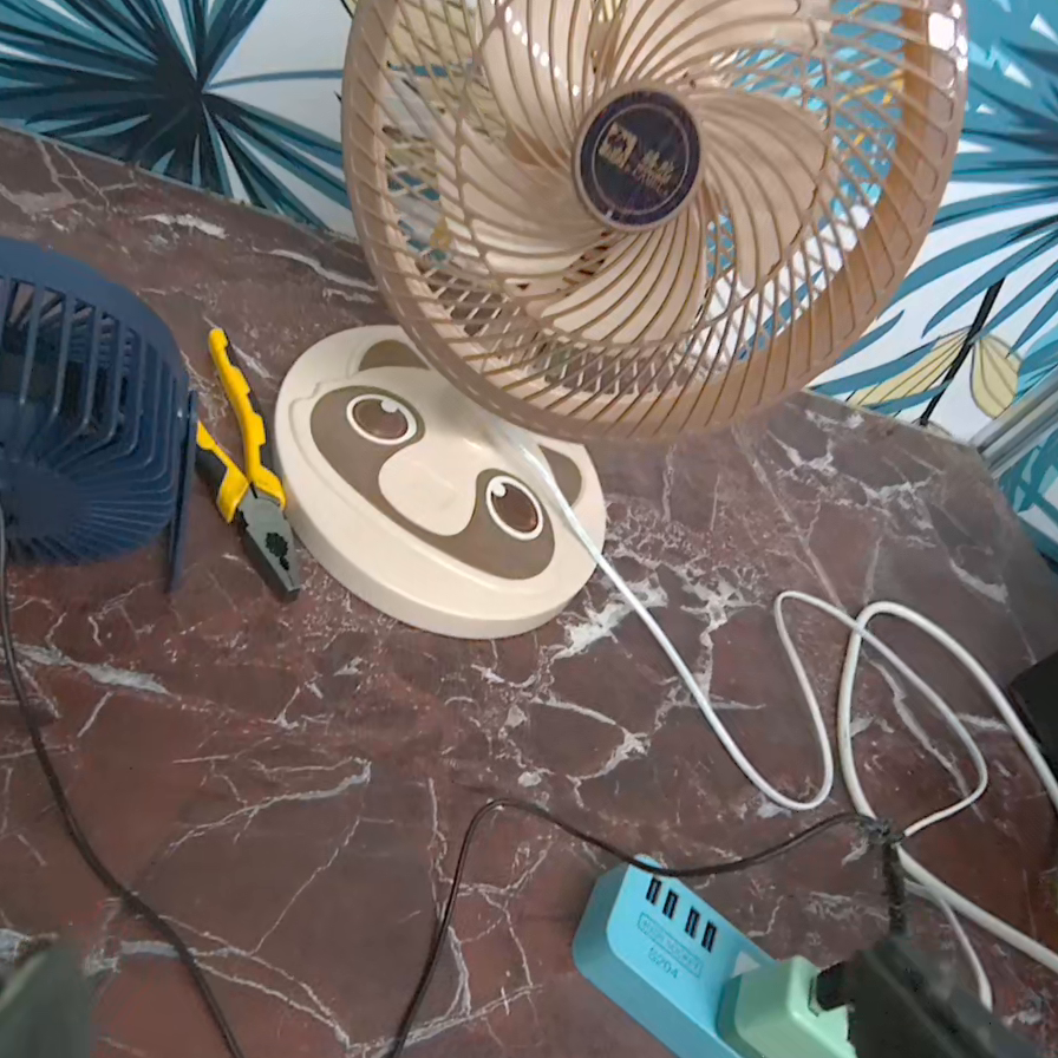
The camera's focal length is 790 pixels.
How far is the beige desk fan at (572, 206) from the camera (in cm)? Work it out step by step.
Actual size: about 23.0 cm
Endpoints: (345, 162), (906, 271)
Size in pixels = sqrt((906 - 345)^2 + (271 - 162)^2) = 571 px
Distance from the camera = focal length * actual size / size in pixels = 790 * 23.0 / 571 = 31.8 cm
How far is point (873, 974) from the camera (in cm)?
9.1
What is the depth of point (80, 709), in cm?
33.7
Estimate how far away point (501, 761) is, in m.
0.406
